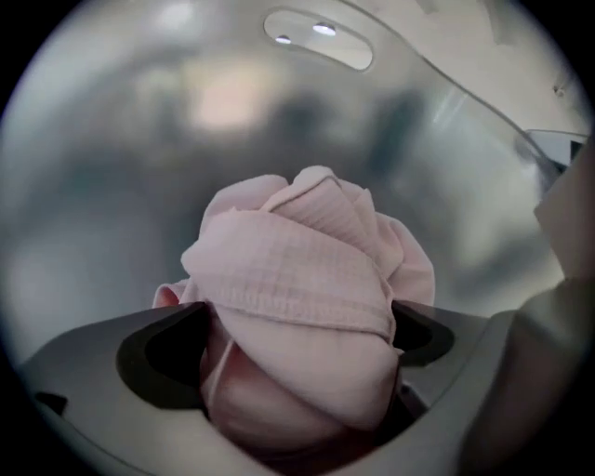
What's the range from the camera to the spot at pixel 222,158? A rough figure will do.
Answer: around 13cm
